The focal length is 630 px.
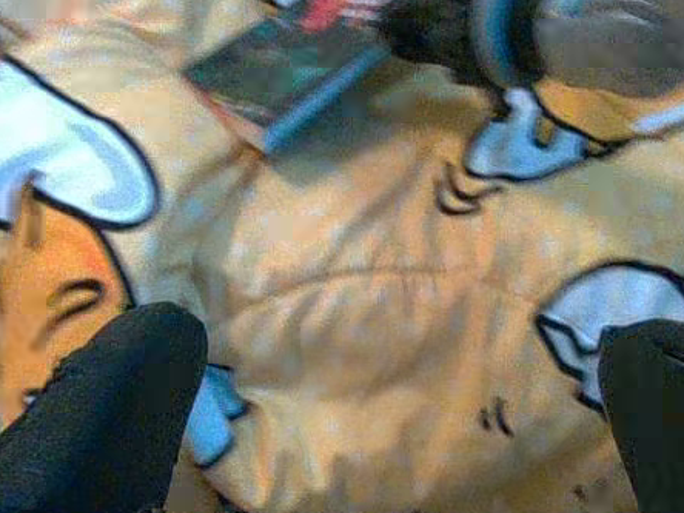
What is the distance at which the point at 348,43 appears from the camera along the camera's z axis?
1.344ft

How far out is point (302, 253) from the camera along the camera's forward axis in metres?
0.38

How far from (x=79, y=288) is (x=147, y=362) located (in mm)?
264

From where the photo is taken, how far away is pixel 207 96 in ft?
1.38

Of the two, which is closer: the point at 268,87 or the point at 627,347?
the point at 627,347

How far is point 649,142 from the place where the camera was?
0.41 metres

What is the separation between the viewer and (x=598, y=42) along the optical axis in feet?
0.85

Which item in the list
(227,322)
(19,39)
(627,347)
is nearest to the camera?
(627,347)

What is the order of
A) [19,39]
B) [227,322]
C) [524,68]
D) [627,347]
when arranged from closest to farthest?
1. [627,347]
2. [524,68]
3. [227,322]
4. [19,39]

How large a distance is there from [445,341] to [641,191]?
0.15m

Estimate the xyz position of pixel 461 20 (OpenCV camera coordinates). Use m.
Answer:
(0.060, -0.118, 0.320)

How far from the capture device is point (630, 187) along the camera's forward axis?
392 mm

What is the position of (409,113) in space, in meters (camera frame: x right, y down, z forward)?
(0.047, -0.097, 0.433)

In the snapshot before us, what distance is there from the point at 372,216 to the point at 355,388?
0.352 ft

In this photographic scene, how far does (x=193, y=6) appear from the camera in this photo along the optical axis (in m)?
0.47

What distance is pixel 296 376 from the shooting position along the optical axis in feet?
1.26

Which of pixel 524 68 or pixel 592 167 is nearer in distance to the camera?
pixel 524 68

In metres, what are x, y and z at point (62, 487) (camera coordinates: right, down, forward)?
(-0.027, 0.022, 0.060)

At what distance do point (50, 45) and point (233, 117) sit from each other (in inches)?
5.48

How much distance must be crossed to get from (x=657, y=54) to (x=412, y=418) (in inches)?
9.48

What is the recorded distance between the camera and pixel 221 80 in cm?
43.0

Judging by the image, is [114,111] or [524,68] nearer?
[524,68]
